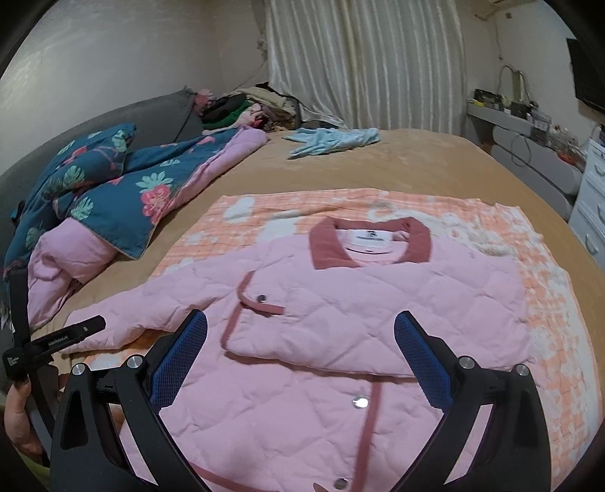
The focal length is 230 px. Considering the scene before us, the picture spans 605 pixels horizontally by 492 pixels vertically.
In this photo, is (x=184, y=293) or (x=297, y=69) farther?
(x=297, y=69)

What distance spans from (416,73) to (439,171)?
76.52 inches

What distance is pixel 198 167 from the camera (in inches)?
31.81

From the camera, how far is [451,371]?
2.38 inches

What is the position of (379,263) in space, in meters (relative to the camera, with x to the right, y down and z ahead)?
(0.133, 0.025, 0.378)

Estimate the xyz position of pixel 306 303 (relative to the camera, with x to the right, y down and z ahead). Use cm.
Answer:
(0.7, 6.8, 28.7)

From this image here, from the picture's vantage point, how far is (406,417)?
0.175 meters

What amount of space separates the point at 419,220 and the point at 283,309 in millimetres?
376

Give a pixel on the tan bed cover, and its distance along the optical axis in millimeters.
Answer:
(397,159), 824 millimeters

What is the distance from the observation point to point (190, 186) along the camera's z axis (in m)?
0.762

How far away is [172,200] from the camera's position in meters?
0.687

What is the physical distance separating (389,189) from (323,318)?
19.80 inches

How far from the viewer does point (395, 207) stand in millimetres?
528

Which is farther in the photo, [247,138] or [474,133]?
[474,133]

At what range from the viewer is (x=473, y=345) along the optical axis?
0.196 m

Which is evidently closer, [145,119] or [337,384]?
[337,384]

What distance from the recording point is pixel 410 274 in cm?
30.1

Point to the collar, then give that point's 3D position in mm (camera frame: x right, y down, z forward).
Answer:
[329,247], at (50, -2, 407)

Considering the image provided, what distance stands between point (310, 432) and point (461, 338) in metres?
0.196
